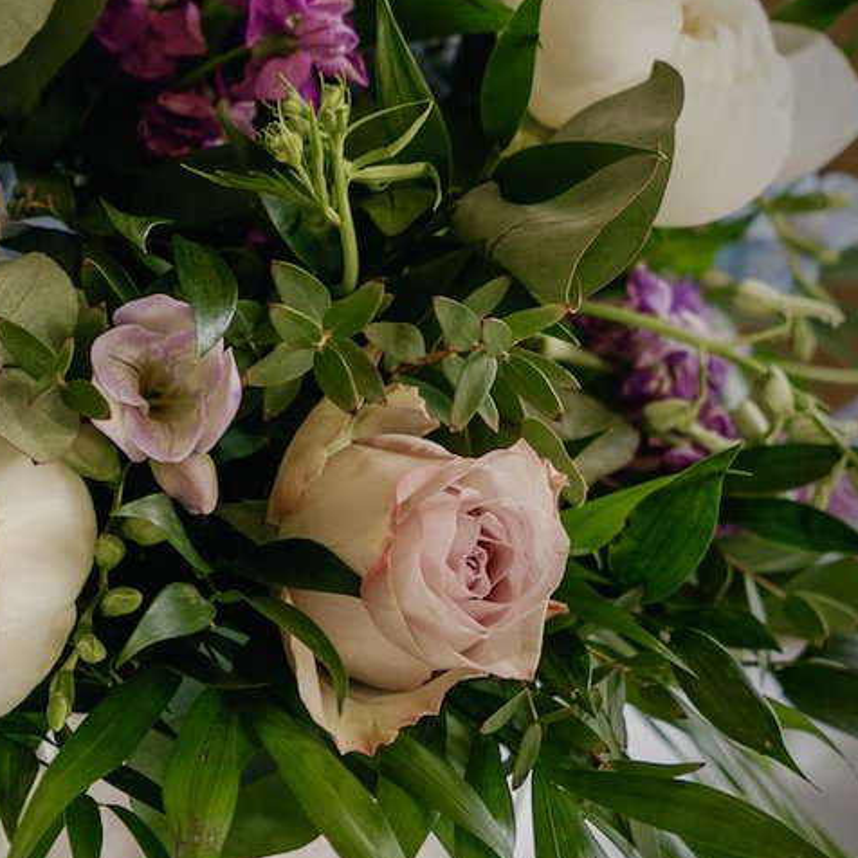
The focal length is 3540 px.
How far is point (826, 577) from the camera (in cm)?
85.1
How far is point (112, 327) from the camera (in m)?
0.745
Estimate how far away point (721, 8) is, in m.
0.812
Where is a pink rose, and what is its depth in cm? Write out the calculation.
Position in the image: (415, 565)
Opposite edges: (402, 392), (419, 716)
Apparent span = sqrt((419 - 402)**2 + (716 - 392)**2) = 324 px
True span ~ 6.6 cm
Depth = focal length * true span / apparent span = 3540 * 6.6 / 324 = 72.1 cm
